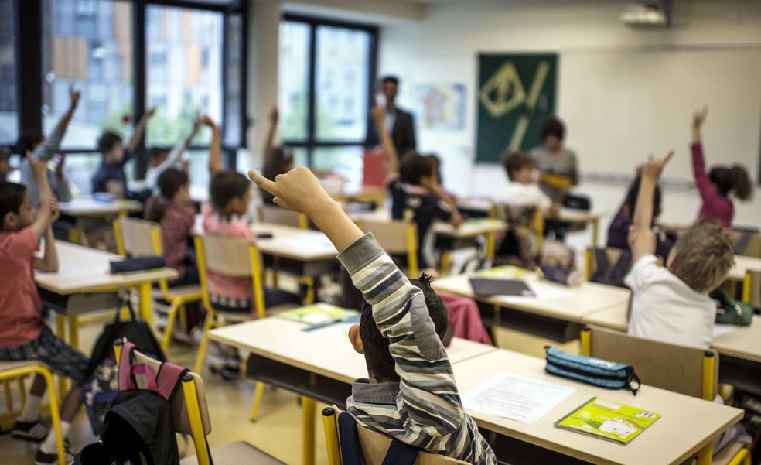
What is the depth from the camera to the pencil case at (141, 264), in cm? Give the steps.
Edge pixels: (109, 267), (165, 260)
Real size across the line of sight ≈ 23.5 cm
Apparent size = √((165 - 109)² + (267 - 260)²) = 56 px
Focal length ≈ 790 px
Distance = focal length × real size / apparent size = 790 × 23.5 / 56 = 331.5 cm
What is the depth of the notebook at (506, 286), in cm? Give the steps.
Edge pixels: (470, 287), (530, 287)
Real size across the line of sight ≈ 25.0 cm
Apparent size = 530 - 470 = 60 px
Distance = focal length × real size / apparent size = 790 × 25.0 / 60 = 329.2 cm
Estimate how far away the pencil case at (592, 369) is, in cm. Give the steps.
Edge pixels: (545, 359), (641, 382)
Real size across the line of sight ≈ 27.3 cm
Apparent size = √((641 - 545)² + (382 - 359)²) = 99 px
Distance = focal length × real size / apparent size = 790 × 27.3 / 99 = 217.8 cm
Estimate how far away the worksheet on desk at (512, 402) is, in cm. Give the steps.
Edge pixels: (462, 401), (575, 389)
Real size across the line of sight ≈ 29.8 cm
Apparent size = √((575 - 462)² + (401 - 389)²) = 114 px
Distance = focal length × real size / apparent size = 790 × 29.8 / 114 = 206.5 cm
